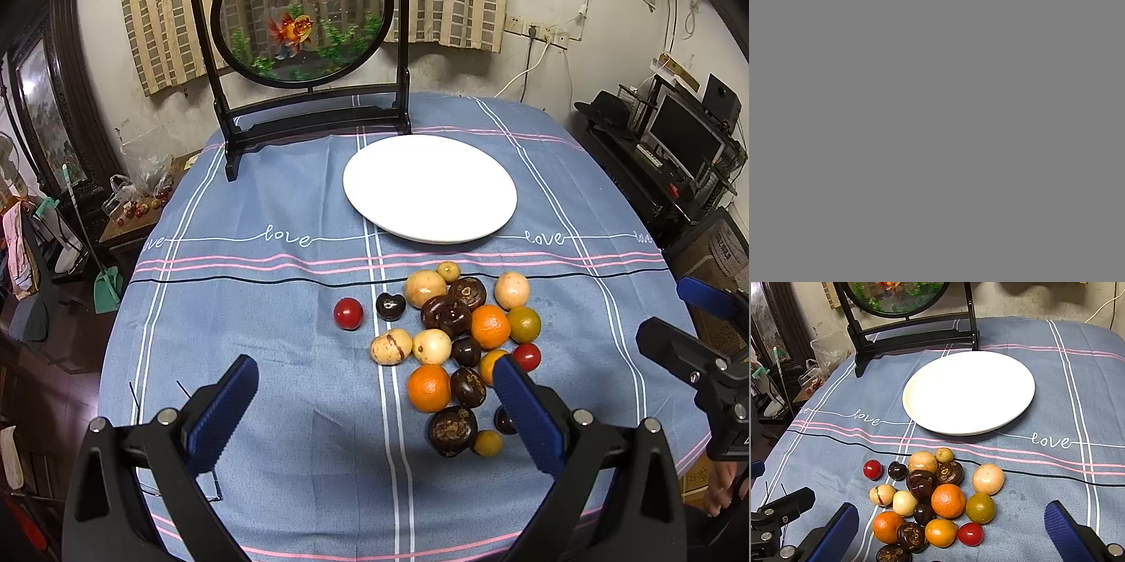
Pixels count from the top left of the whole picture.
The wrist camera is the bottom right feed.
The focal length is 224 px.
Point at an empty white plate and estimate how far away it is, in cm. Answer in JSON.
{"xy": [969, 392], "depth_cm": 44.3}
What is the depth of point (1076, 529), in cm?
7.9
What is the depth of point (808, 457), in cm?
41.4
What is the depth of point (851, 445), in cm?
41.2
